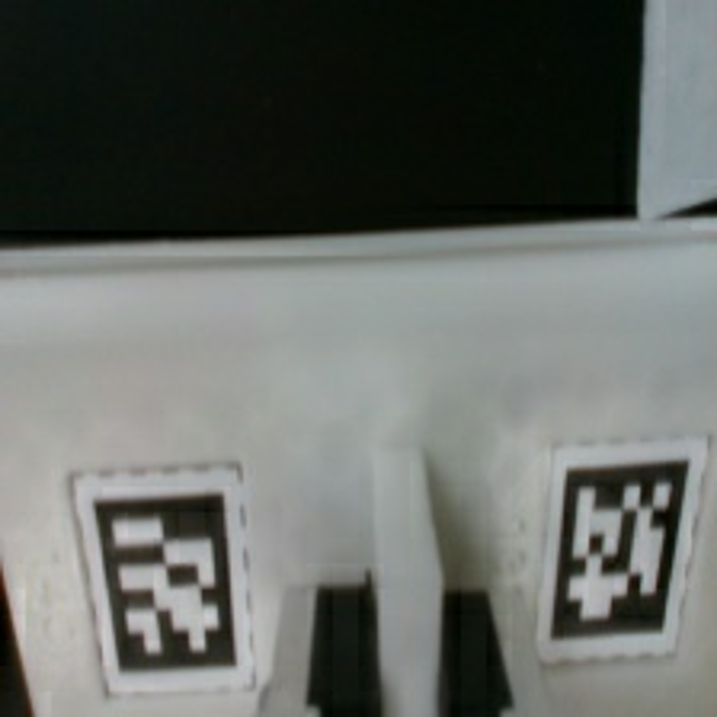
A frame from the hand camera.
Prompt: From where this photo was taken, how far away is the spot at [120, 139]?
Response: 3.4 inches.

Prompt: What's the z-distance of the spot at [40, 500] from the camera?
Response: 4.2 inches.

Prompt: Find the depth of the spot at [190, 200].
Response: 3.6 inches.

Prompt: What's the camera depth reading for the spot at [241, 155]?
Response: 3.5 inches.

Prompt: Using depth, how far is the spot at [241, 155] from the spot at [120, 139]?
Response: 0.8 inches.

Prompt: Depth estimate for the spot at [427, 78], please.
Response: 3.5 inches.

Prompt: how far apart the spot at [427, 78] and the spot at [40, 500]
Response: 3.6 inches.

